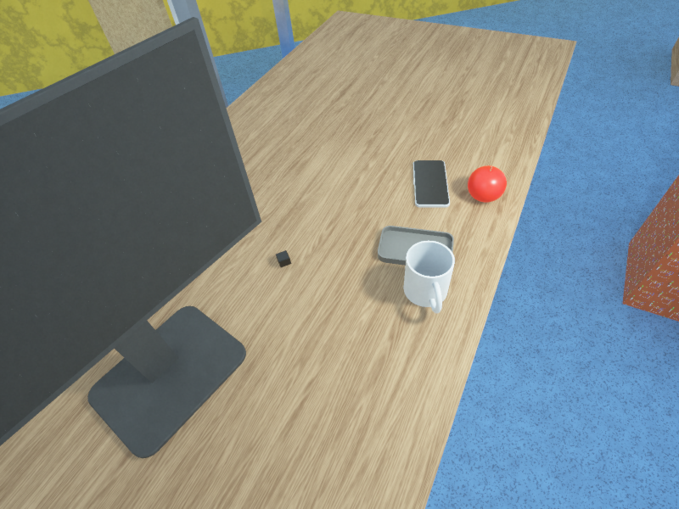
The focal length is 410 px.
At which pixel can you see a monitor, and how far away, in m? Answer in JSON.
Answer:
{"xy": [119, 237], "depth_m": 0.490}

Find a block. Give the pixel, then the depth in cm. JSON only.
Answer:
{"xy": [283, 259], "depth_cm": 80.1}

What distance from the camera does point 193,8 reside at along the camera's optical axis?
6.004 ft

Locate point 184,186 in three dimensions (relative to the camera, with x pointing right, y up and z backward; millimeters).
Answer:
(-199, 88, -532)

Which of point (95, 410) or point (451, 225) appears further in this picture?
point (451, 225)

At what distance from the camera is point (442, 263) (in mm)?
737

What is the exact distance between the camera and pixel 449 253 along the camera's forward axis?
70.0 cm

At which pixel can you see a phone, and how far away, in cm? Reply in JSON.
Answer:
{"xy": [430, 184], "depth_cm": 92.2}

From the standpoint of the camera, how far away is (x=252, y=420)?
2.071 feet

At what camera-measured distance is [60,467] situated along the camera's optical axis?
0.61 m

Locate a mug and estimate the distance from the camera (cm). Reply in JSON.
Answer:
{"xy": [429, 265], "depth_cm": 76.3}

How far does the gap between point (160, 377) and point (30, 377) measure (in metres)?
0.21

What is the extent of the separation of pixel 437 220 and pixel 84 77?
658mm

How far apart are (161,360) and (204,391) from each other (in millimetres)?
86

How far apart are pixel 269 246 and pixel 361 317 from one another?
0.832 feet

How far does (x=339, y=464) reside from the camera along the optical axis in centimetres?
58.4

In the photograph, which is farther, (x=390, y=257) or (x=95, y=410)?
(x=390, y=257)

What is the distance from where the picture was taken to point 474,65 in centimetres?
125.1

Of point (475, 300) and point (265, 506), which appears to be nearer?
point (265, 506)

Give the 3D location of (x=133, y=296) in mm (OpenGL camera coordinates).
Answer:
(-272, -56, -546)

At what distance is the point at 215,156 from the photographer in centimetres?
55.0
